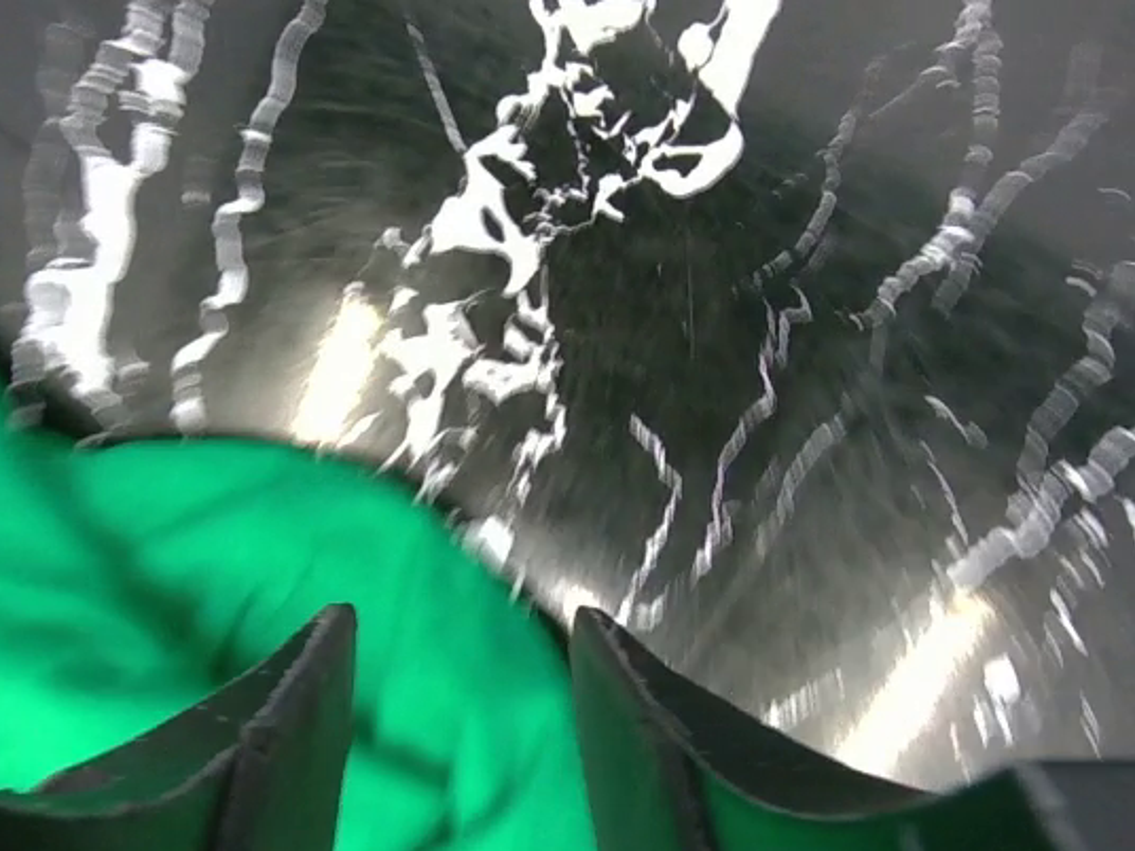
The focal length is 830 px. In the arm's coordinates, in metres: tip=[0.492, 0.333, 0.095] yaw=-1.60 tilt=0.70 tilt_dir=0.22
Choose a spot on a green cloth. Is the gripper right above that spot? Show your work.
Green cloth: pixel (7, 602)
Where the gripper would land: (521, 534)
Offset right in the image ≈ -0.136 m
Offset up in the image ≈ -0.017 m
Image right, in the arm's axes = (cos(yaw), sin(yaw)) = (cos(-1.60), sin(-1.60)) = (-0.029, -1.000)
Image up, in the arm's axes = (-sin(yaw), cos(yaw)) = (1.000, -0.029)
Move = offset right × image right + offset up × image up = -0.136 × (-0.029, -1.000) + (-0.017) × (1.000, -0.029) = (-0.013, 0.136) m
Target = tip + move = (0.492, 0.333) + (-0.013, 0.136) = (0.479, 0.469) m
Length of the move = √((-0.013)² + 0.136²) = 0.137 m
Lined up (within 0.02 m)? 0.137 ≥ 0.02, so no
